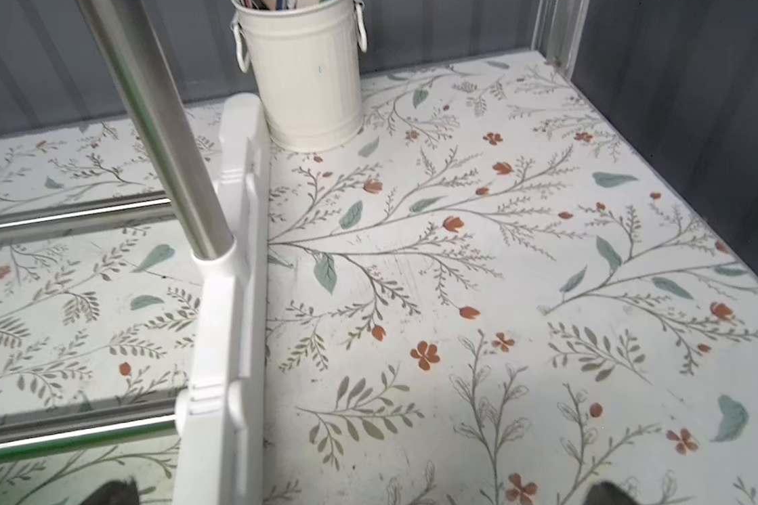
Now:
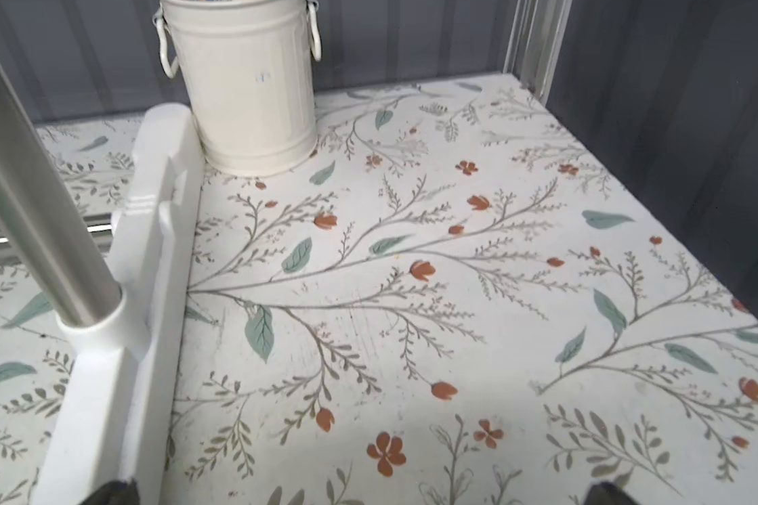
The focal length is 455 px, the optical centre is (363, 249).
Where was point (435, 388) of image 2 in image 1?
[462, 311]
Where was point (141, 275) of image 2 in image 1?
[240, 228]
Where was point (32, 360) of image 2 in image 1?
[159, 294]
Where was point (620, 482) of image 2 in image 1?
[603, 375]
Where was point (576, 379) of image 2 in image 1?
[575, 304]
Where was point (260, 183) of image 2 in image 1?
[317, 157]
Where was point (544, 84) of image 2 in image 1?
[570, 58]
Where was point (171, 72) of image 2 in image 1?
[244, 67]
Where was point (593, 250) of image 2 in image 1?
[599, 205]
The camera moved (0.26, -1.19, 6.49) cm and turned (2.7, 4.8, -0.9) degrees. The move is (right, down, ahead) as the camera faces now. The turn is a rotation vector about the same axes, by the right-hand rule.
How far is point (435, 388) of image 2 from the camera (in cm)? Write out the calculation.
Match in image 1: (462, 311)
Lens distortion: small, but non-square pixels can throw off triangulation
Depth ≈ 21.4 cm
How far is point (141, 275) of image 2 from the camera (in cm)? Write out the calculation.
Match in image 1: (240, 228)
Lens distortion: small
Without the rotation = (240, 228) rotated by (-2.7, -4.8, 0.9) degrees = (198, 247)
Shift in x = 198 - 141 = 57 px
Pixels from centre = 198 - 363 = -165 px
Depth = (focal length × move right - pixels from centre × move ahead) / shift = (455 × 0.26 - (-165) × 6.49) / 57 = (118.3 - (-1070.85)) / 57 = 1189.15 / 57 = 20.9 cm
